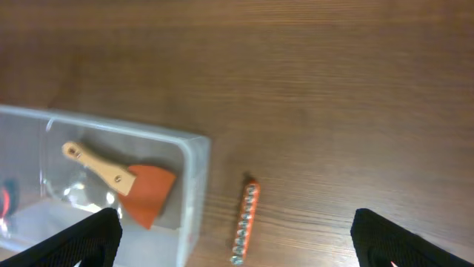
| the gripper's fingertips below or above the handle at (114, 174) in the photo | below |
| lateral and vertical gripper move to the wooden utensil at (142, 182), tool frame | left by 14 centimeters and down by 15 centimeters |
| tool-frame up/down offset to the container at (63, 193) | down by 19 centimeters |
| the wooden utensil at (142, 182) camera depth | 36 centimeters |
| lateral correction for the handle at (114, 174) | left |
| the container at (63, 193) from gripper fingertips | 44 centimeters |
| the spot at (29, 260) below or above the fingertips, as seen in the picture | below |
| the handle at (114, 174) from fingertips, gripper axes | left by 18 centimeters, down by 14 centimeters and forward by 23 centimeters |
